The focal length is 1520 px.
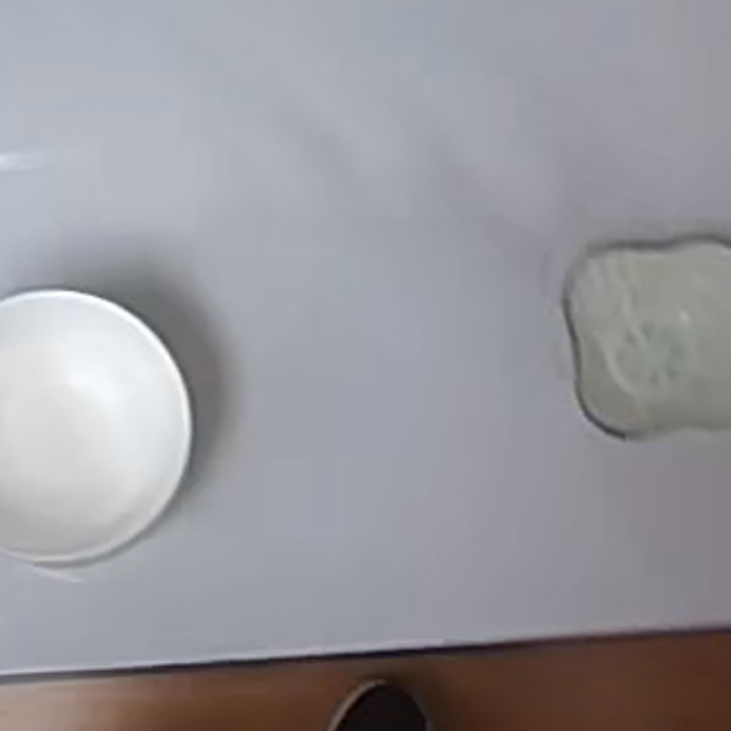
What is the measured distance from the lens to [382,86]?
0.776 m

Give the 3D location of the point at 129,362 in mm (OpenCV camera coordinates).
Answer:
(-105, -2, 668)

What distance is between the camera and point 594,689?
4.968ft

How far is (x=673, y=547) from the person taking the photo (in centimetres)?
73.3

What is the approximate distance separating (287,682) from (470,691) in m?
0.186

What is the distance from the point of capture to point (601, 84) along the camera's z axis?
2.514 ft

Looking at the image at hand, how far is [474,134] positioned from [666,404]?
16.2 cm

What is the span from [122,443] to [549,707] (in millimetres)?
956

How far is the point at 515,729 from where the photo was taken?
1532 millimetres

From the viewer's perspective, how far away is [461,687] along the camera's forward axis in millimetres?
1551

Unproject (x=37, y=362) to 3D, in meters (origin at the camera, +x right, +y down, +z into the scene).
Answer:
(-0.146, -0.002, 0.663)

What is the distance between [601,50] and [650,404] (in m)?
0.180

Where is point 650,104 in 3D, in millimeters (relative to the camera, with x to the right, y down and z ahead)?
(136, -125, 766)

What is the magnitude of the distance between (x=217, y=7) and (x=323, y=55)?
0.067m

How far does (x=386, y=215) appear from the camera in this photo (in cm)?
76.0

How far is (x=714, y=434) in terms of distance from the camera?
735mm

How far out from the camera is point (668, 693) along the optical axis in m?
1.472

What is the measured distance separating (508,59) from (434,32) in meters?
0.039
